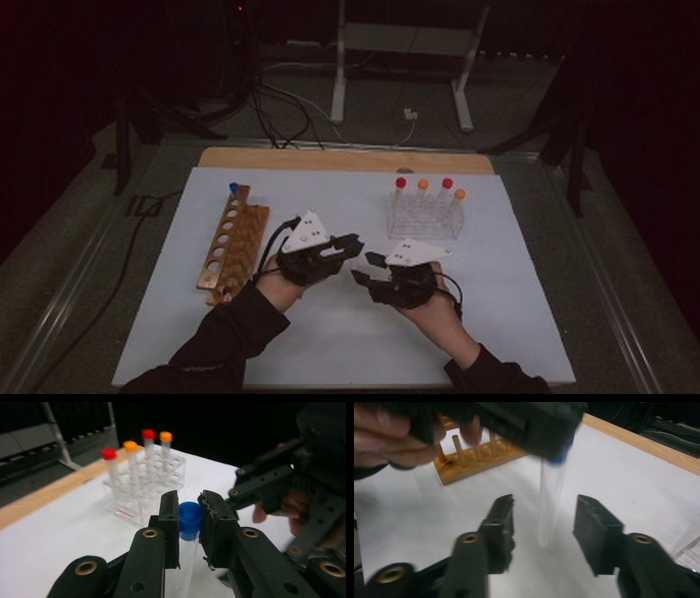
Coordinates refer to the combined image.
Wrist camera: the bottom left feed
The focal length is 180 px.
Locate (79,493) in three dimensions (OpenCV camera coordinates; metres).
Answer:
(-0.207, -0.016, 0.392)

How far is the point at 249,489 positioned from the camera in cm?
13.7

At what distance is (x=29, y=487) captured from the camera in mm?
1397

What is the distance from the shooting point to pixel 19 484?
1439 millimetres

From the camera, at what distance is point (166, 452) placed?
365mm

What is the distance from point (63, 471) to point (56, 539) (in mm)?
1556

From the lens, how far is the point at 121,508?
321 millimetres

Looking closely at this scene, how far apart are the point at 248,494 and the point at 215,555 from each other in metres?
0.083

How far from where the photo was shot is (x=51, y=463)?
169.8cm

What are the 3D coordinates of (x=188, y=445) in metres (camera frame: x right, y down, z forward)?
(0.100, -0.343, 1.115)

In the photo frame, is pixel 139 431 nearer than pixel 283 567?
No

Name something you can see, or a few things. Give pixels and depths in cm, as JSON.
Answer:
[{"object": "blue-capped tube", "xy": [187, 537], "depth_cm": 9.5}]

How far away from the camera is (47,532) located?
0.306m

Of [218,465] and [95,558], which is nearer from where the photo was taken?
[95,558]

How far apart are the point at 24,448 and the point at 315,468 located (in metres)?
1.833

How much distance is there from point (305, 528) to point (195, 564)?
18.4 centimetres

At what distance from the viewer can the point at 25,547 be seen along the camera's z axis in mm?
281

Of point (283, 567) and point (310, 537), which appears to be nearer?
point (283, 567)
